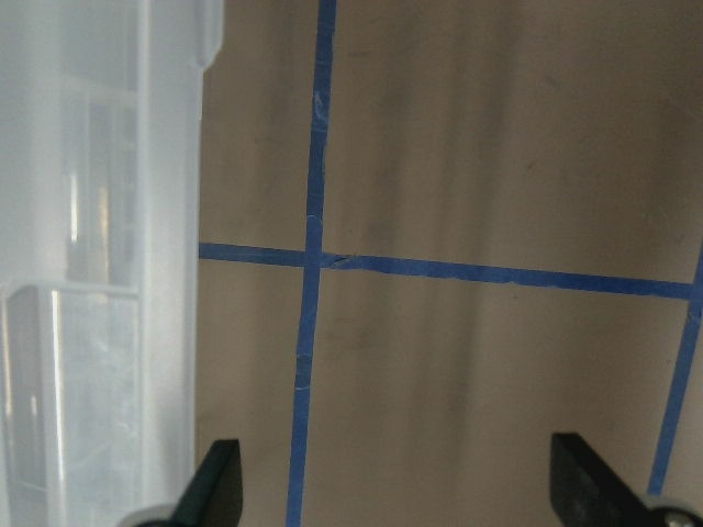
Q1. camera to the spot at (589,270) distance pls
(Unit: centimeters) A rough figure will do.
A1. 31 cm

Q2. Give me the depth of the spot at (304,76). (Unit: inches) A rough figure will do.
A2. 11 in

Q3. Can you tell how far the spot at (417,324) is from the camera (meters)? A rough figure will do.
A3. 0.32 m

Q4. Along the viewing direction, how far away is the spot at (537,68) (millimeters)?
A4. 287 mm

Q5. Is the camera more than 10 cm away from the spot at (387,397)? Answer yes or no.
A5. yes

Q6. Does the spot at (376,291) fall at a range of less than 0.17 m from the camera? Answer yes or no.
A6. no

